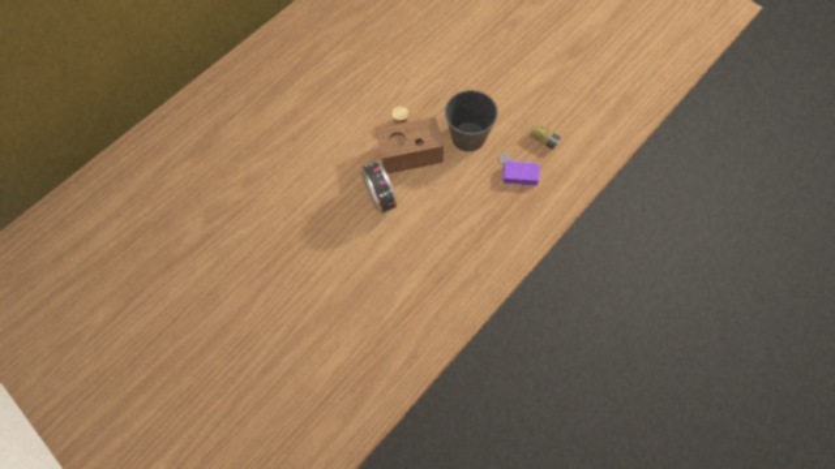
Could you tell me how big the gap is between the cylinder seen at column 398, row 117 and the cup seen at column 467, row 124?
About 76 millimeters.
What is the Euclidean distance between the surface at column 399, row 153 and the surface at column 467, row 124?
About 159 millimeters.
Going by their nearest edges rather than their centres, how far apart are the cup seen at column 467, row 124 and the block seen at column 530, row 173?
About 51 millimeters.
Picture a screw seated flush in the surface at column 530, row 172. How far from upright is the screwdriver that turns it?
About 1°.
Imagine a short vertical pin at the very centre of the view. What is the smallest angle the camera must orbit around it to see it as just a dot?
About 22°.
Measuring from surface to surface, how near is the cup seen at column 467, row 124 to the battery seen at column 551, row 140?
About 73 millimeters.
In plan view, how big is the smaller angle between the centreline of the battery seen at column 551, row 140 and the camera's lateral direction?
About 38°.
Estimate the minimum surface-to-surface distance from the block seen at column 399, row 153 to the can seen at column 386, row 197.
About 8 millimeters.
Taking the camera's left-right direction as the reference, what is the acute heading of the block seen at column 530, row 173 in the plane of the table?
About 6°.
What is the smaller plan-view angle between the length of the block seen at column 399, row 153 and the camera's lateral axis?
About 12°.
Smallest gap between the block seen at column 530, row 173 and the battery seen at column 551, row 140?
About 43 millimeters.
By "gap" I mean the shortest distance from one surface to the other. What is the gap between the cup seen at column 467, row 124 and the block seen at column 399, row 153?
About 16 millimeters.
